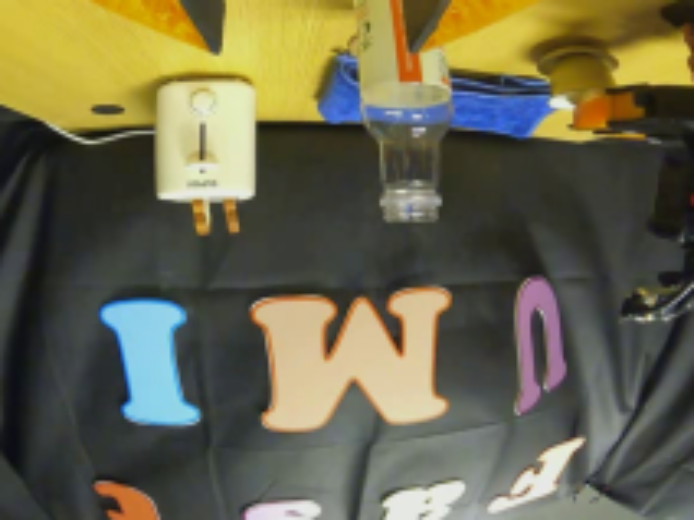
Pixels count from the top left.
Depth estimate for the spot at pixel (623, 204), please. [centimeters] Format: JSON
{"estimate_cm": 83.6}
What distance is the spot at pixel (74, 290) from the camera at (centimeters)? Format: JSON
{"estimate_cm": 58.8}
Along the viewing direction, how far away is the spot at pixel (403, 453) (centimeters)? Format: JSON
{"estimate_cm": 79.3}
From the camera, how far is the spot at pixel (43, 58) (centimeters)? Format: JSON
{"estimate_cm": 26.1}
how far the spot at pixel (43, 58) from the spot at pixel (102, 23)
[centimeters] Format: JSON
{"estimate_cm": 11.3}
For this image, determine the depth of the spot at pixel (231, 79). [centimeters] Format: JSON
{"estimate_cm": 42.3}
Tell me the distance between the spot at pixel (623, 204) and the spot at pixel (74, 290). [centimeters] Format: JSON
{"estimate_cm": 129.0}
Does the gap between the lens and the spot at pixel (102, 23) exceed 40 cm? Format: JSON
{"estimate": false}
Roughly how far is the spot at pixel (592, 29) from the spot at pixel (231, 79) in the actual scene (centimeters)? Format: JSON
{"estimate_cm": 43.3}
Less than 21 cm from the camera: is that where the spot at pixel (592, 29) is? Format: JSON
{"estimate": false}
